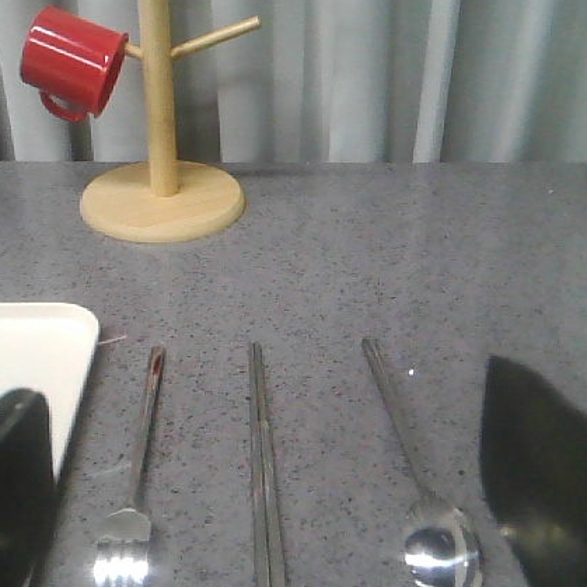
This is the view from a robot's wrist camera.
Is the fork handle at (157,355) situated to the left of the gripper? Yes
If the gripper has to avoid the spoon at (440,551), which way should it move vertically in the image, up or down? Up
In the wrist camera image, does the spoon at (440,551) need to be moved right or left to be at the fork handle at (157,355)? Left
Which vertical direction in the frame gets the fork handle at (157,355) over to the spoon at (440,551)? Down
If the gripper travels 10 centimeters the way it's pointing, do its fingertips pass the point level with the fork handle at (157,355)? No
